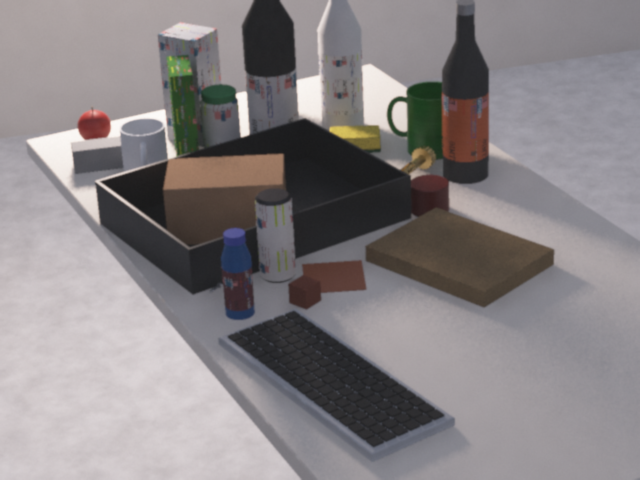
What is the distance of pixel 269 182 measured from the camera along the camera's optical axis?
247.6 centimetres

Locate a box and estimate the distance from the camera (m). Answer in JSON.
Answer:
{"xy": [460, 256], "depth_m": 2.390}

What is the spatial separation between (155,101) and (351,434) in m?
3.24

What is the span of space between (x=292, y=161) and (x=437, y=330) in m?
0.62

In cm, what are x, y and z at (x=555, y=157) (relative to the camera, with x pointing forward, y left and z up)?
(474.7, -69.0, 24.2)

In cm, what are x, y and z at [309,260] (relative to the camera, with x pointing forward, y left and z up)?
(245.8, 1.6, -3.1)

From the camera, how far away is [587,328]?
88.29 inches

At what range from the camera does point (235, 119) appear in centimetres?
276.2

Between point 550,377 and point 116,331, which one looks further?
point 116,331

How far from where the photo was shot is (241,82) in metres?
5.18

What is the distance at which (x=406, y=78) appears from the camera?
5.32 metres

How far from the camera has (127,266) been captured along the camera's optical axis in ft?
8.20

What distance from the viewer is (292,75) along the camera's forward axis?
2737 millimetres

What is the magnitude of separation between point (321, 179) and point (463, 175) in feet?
0.78

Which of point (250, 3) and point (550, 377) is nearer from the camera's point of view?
point (550, 377)

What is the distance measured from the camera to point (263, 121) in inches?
108.48

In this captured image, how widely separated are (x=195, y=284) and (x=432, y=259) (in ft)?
1.15

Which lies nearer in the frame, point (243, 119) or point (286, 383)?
point (286, 383)
